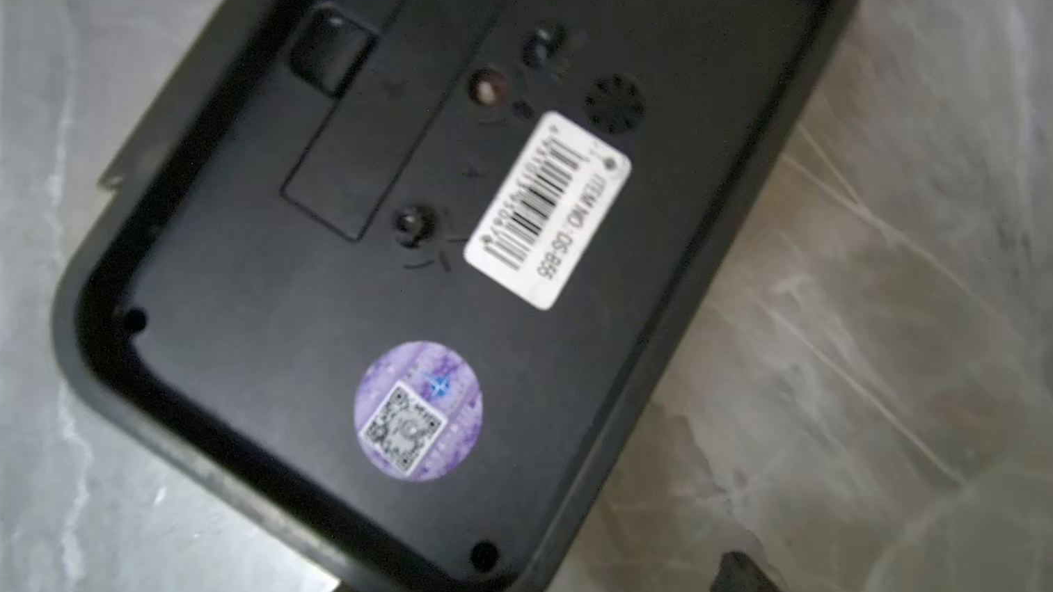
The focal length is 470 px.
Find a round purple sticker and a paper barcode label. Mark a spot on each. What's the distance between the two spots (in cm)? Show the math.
Round purple sticker: pixel (420, 394), depth: about 8.8 cm
Paper barcode label: pixel (531, 238), depth: about 9.2 cm
Difference in the image plane: about 3.5 cm
Depth difference = 9.2 - 8.8 = 0.4 cm
Straight-line distance = sqrt(difference in the image plane^2 + depth difference^2) = sqrt(3.5^2 + 0.4^2) = 3.5 cm
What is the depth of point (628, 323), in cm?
9.0
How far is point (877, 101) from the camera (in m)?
0.131
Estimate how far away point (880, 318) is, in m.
0.125
